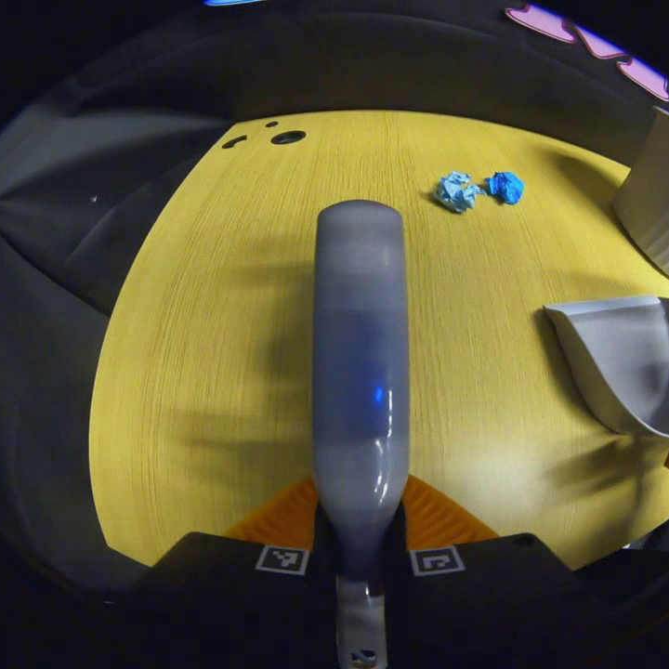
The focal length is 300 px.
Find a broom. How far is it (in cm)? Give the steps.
Location: (360, 362)
Endpoints: (312, 434), (408, 434)
Apparent size = 408 - 312 = 96 px
True size ≈ 3.6 cm
Distance = focal length * true size / apparent size = 300 * 3.6 / 96 = 11.2 cm
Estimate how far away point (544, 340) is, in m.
0.211
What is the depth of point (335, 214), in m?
0.121
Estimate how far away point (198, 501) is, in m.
0.161
